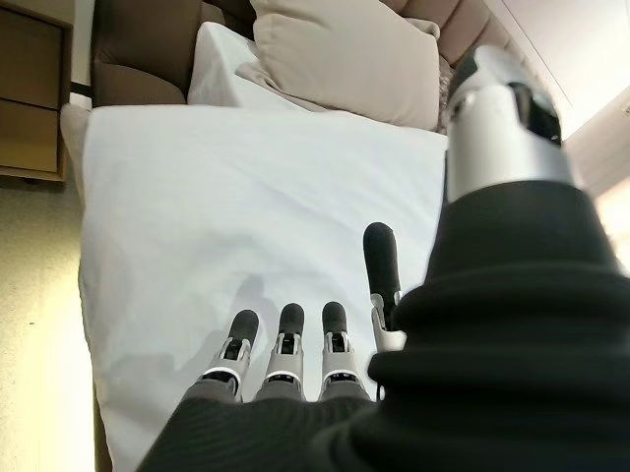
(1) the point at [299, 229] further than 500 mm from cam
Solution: no
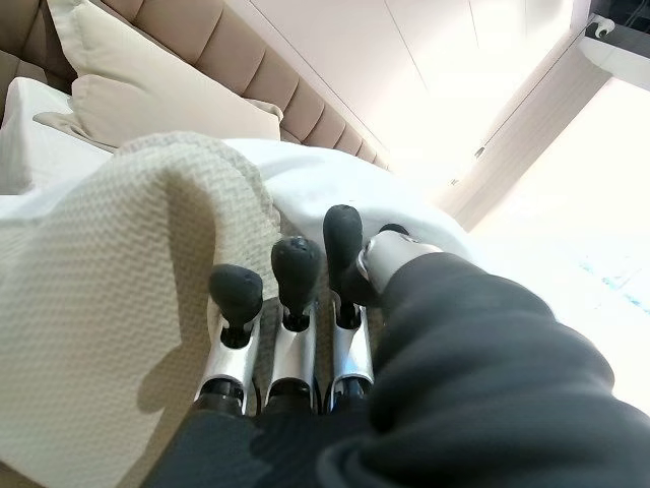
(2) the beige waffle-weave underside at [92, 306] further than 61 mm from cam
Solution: yes
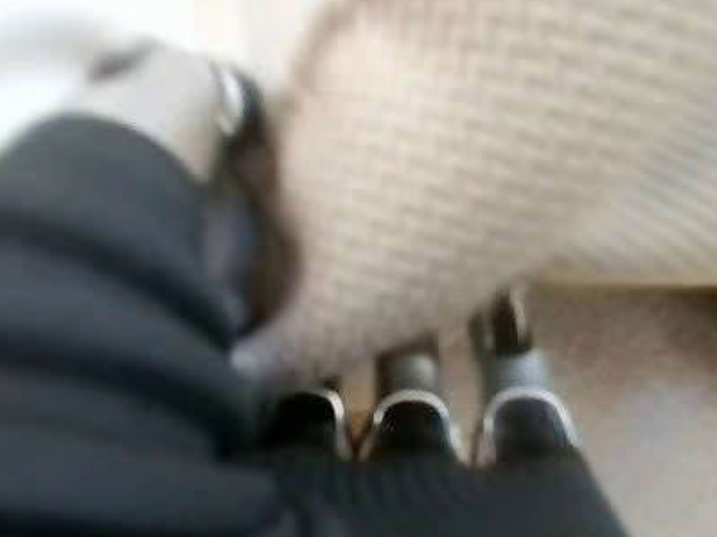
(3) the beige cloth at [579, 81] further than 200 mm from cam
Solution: no
